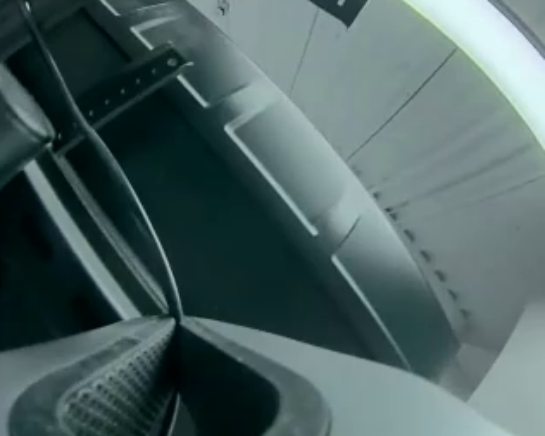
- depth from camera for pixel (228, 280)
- 8.0 in
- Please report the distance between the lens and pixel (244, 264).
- 8.4 in
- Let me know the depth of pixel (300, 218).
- 9.6 in
